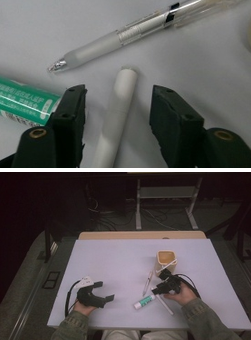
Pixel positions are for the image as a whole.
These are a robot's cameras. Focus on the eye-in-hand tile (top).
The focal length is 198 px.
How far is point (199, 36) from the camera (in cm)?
12.3
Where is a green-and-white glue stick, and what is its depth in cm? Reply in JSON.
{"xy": [4, 96], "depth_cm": 11.9}
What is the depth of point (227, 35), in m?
0.12
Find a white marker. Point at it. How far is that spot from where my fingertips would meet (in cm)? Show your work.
Where the fingertips would meet: at (113, 96), depth ≈ 11.2 cm
White marker: at (112, 126), depth ≈ 12.3 cm
Forward = object depth - fingertip depth = 12.3 - 11.2 = 1.1 cm
Right of the fingertips ≈ 0.0 cm
Down from the fingertips ≈ 1.9 cm
Straight-line distance = √(forward² + right² + down²) = √(1.1² + 0.0² + 1.9²) = 2.2 cm
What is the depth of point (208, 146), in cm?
6.2
